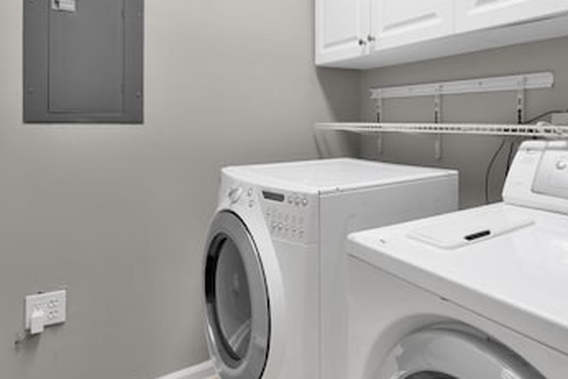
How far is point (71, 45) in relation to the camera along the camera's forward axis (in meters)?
1.69

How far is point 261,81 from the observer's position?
2.06m

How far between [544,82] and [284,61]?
1.22 meters

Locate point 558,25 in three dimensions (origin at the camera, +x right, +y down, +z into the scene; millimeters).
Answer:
(856, -507, 1145)

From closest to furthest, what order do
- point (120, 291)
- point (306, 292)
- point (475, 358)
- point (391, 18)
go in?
point (475, 358) → point (306, 292) → point (391, 18) → point (120, 291)

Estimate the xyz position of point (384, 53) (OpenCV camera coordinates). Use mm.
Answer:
(431, -579, 1699)

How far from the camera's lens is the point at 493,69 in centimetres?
156

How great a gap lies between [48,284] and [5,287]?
0.12m

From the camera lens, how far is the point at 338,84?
7.49ft

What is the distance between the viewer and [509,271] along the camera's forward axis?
676 millimetres

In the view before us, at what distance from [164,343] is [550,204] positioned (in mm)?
1665

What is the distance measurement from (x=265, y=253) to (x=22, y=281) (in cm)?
98

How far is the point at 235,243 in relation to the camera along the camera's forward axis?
145cm

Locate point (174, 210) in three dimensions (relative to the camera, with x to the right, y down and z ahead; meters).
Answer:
(-0.45, 0.08, 1.97)

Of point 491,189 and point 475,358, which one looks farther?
point 491,189

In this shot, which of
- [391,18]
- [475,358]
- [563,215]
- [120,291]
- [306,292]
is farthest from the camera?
[120,291]

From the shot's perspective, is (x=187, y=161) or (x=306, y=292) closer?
(x=306, y=292)

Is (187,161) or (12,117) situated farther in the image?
(187,161)

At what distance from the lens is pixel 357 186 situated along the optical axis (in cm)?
125

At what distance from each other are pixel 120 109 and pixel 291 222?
96cm

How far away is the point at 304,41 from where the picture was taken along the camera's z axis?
214 centimetres

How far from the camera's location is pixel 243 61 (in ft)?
6.59

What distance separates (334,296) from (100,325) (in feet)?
3.60
